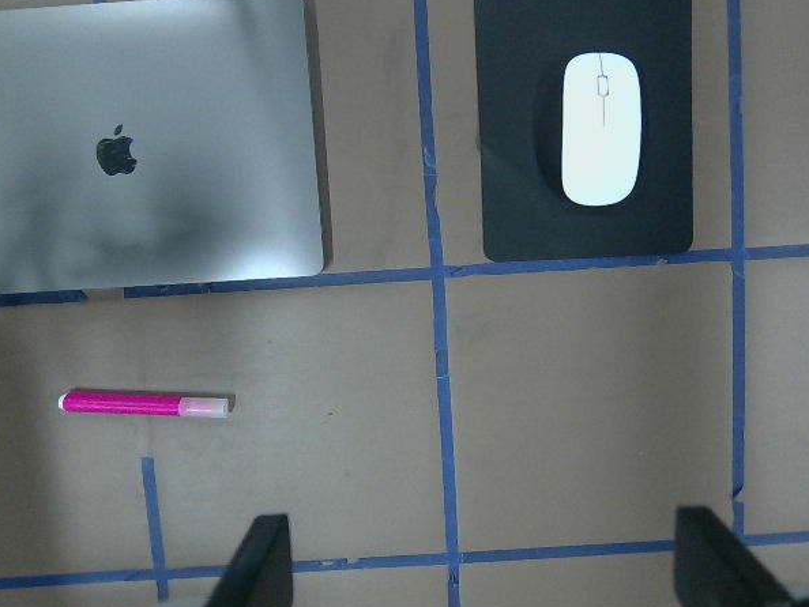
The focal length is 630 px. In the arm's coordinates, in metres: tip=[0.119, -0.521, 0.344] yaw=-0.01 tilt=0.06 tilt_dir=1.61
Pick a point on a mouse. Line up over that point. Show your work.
Mouse: at (602, 82)
Going straight down, the gripper lands at: (449, 347)
Offset right in the image: about 0.116 m
Offset up in the image: about 0.198 m
Image right, in the arm's axes = (cos(yaw), sin(yaw)) = (cos(-0.01), sin(-0.01)) = (1.000, -0.010)
Image up, in the arm's axes = (-sin(yaw), cos(yaw)) = (0.010, 1.000)
Move = offset right * image right + offset up * image up = 0.116 * (1.000, -0.010) + 0.198 * (0.010, 1.000) = (0.118, 0.197) m
Goal = tip + move = (0.119, -0.521) + (0.118, 0.197) = (0.237, -0.324) m
Distance to move = sqrt(0.118^2 + 0.197^2) = 0.230 m
Already lined up (within 0.02 m)? 0.230 >= 0.02, so no
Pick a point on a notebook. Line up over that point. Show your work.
Notebook: at (154, 159)
Going straight down, the gripper lands at: (449, 347)
Offset right in the image: about -0.225 m
Offset up in the image: about 0.153 m
Image right, in the arm's axes = (cos(yaw), sin(yaw)) = (cos(-0.01), sin(-0.01)) = (1.000, -0.010)
Image up, in the arm's axes = (-sin(yaw), cos(yaw)) = (0.010, 1.000)
Move = offset right * image right + offset up * image up = -0.225 * (1.000, -0.010) + 0.153 * (0.010, 1.000) = (-0.223, 0.155) m
Goal = tip + move = (0.119, -0.521) + (-0.223, 0.155) = (-0.104, -0.366) m
Distance to move = sqrt((-0.223)^2 + 0.155^2) = 0.272 m
Already lined up (within 0.02 m)? 0.272 >= 0.02, so no
